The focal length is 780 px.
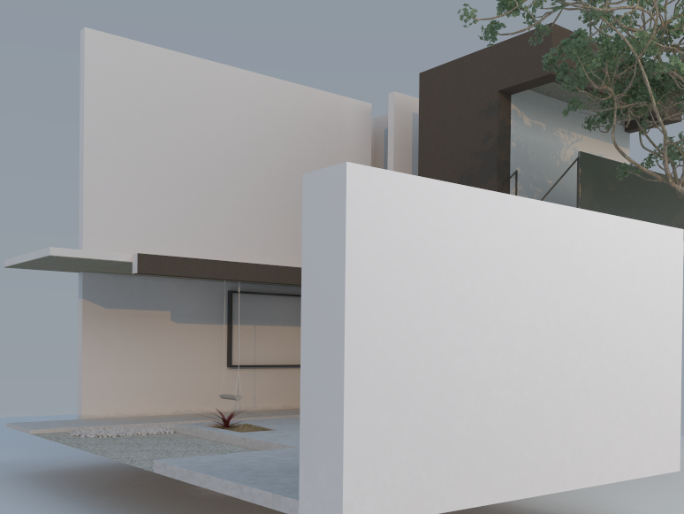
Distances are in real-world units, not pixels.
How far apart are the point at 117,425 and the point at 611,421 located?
6790mm

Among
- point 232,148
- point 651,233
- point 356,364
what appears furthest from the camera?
point 232,148

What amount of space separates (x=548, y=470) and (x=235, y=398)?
592 cm

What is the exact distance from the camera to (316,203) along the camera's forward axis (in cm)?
531

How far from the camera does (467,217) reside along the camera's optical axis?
227 inches

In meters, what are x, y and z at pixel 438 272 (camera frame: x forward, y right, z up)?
(5.53, 0.68, -0.11)

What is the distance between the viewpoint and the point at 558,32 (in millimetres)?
11754

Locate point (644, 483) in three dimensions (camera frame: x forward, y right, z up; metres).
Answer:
(10.31, 4.13, -3.06)

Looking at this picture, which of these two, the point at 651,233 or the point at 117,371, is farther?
the point at 117,371

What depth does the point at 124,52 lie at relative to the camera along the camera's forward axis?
40.8ft

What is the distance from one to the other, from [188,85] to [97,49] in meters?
1.52

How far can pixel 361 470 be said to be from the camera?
496 cm

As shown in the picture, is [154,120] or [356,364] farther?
[154,120]

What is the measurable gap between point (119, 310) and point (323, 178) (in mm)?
7557

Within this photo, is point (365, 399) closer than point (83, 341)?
Yes

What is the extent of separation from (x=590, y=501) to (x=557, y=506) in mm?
597

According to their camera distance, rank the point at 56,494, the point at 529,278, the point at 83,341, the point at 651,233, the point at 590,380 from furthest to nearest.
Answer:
1. the point at 83,341
2. the point at 56,494
3. the point at 651,233
4. the point at 590,380
5. the point at 529,278

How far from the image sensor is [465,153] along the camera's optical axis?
1278cm

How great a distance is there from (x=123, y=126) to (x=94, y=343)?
11.0 ft

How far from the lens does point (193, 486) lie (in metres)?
9.78

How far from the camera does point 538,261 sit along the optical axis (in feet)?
20.5

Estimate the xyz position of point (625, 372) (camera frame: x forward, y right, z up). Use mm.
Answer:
(6913, 2544, -1034)

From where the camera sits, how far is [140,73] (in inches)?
494
